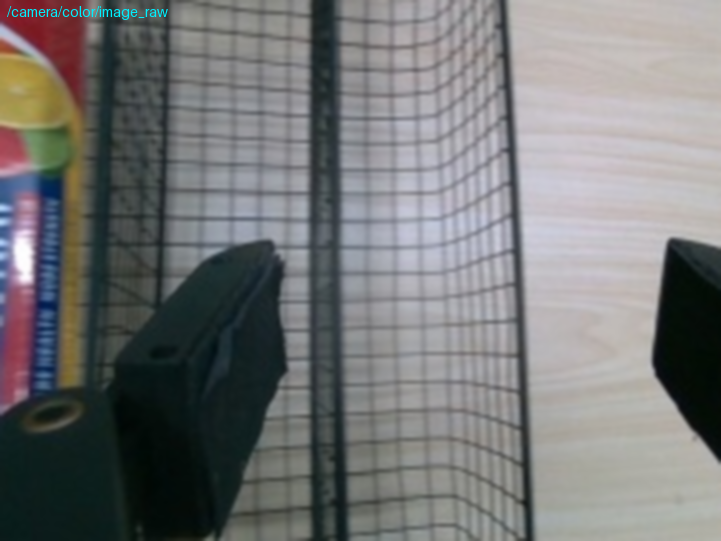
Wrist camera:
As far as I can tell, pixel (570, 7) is 14.7 in from the camera.
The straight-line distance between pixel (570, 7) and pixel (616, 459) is 10.8 in.
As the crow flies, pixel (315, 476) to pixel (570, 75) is 10.8 in.
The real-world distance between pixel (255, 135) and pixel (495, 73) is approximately 5.8 in.
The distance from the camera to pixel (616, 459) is 13.6 in.
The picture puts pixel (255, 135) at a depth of 12.8 in.
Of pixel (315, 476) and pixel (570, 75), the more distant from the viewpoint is pixel (570, 75).
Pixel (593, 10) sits 14.8 in from the camera.
